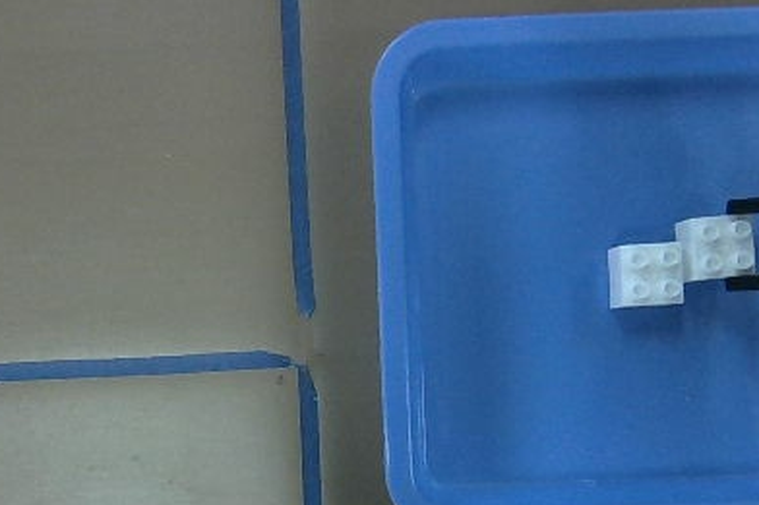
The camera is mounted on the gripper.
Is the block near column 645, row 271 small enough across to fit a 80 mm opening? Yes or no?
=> yes
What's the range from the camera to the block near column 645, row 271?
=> It's roughly 464 mm from the lens.
